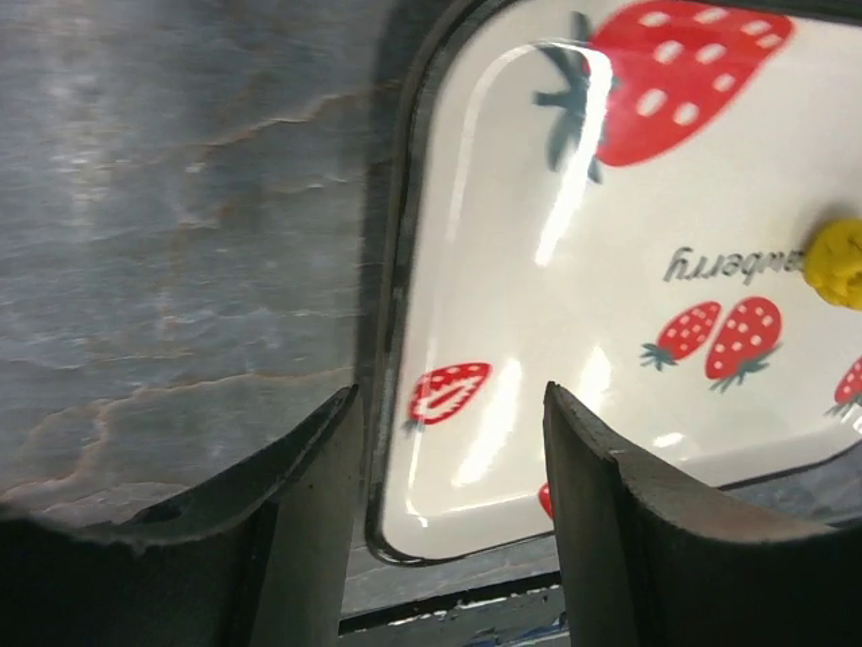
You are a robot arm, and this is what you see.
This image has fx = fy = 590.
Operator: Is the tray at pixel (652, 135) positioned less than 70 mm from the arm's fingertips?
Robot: no
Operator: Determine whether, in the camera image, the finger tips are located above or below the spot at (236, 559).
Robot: above
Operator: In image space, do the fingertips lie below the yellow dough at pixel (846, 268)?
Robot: yes
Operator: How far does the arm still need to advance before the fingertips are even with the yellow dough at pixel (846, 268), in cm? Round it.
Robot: 9 cm
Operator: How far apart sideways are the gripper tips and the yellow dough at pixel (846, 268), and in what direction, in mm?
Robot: right 163 mm
